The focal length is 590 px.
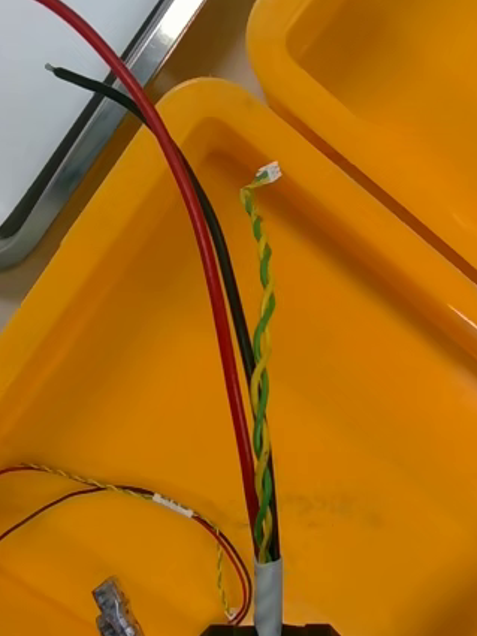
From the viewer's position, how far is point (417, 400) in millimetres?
320

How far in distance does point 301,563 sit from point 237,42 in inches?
11.16

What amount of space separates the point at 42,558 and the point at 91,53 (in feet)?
0.898

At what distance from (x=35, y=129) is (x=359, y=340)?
19.5cm

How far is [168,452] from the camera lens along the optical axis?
1.075 feet

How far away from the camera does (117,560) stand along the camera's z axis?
33.9 centimetres

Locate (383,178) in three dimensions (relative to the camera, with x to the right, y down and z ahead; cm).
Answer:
(5.8, -5.6, 23.8)

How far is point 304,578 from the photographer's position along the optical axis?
1.117 ft

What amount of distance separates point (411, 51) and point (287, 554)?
0.913ft

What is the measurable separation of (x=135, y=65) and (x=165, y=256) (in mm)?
90

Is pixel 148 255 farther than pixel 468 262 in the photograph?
Yes

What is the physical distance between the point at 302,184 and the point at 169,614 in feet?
0.862

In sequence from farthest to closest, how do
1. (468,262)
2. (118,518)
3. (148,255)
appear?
1. (118,518)
2. (148,255)
3. (468,262)

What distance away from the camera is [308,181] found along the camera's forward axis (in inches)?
9.38

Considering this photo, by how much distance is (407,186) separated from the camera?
239 mm

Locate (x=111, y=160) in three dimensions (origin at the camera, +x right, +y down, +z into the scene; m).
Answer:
(-0.062, -0.077, 0.300)

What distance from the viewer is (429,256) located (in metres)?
0.243

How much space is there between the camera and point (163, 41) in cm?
26.2

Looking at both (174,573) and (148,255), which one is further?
(174,573)

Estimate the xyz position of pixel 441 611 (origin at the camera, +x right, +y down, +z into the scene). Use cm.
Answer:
(12.5, 18.0, 34.4)

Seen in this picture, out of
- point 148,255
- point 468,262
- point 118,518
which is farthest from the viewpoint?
point 118,518

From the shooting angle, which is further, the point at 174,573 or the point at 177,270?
the point at 174,573

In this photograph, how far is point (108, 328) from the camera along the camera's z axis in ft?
1.039
